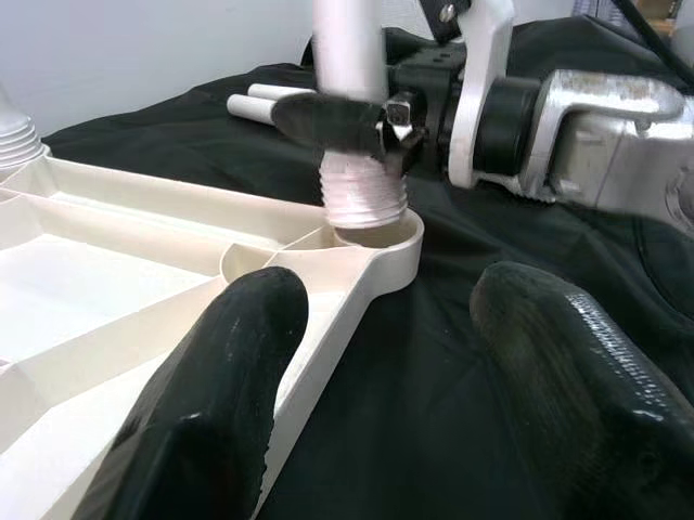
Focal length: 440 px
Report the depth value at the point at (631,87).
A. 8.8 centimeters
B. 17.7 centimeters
B. 17.7 centimeters

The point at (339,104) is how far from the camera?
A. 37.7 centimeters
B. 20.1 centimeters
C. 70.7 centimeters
B. 20.1 centimeters

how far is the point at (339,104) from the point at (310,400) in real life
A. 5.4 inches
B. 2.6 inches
A. 5.4 inches

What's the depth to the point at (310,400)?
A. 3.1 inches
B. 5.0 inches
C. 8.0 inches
C. 8.0 inches

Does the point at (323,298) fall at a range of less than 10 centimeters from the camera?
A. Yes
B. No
B. No

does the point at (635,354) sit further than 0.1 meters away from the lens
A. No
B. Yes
A. No

